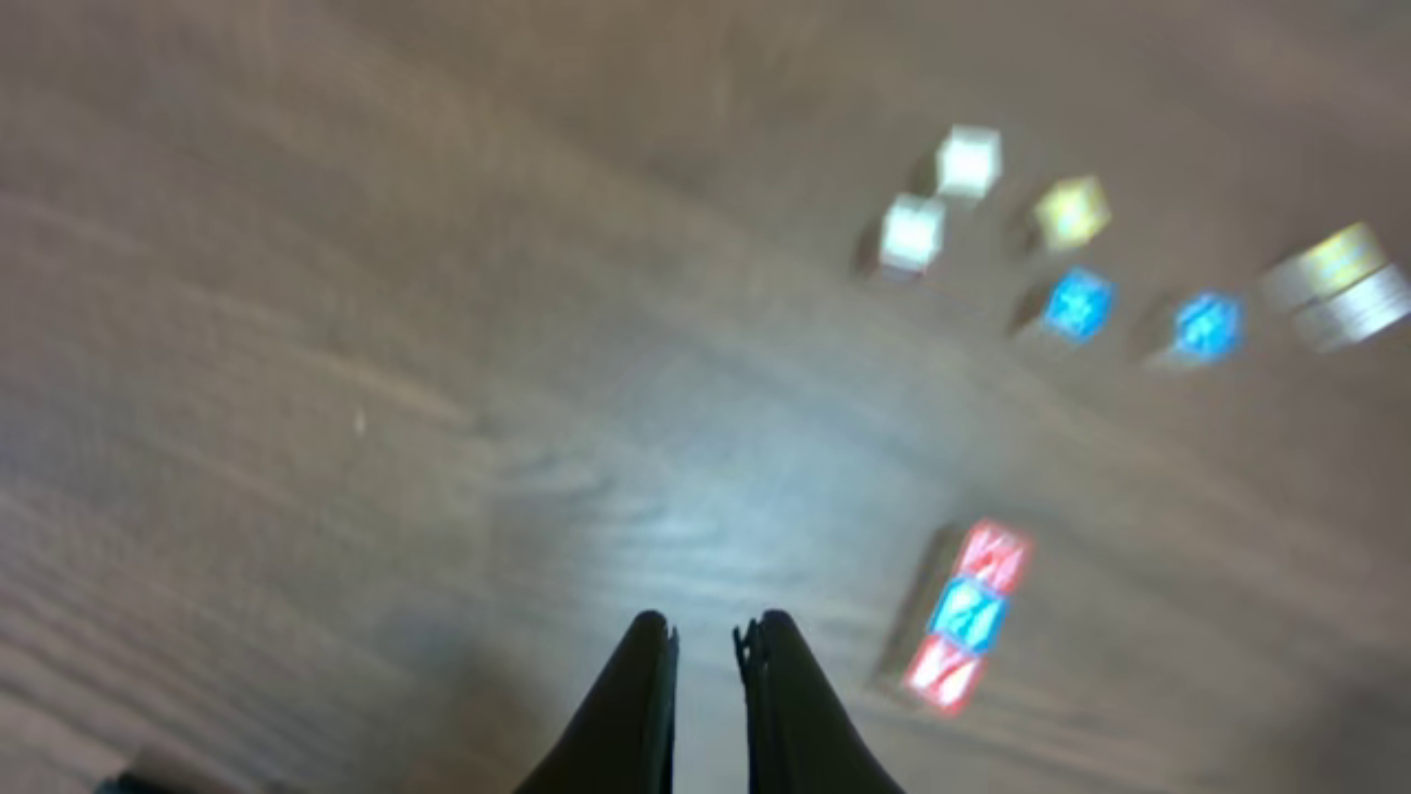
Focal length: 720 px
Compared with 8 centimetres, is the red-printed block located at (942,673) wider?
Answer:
Nope.
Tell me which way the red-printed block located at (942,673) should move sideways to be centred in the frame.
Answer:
left
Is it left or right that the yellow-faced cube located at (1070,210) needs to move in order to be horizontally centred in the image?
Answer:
left
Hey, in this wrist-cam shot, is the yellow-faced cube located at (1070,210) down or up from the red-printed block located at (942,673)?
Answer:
up
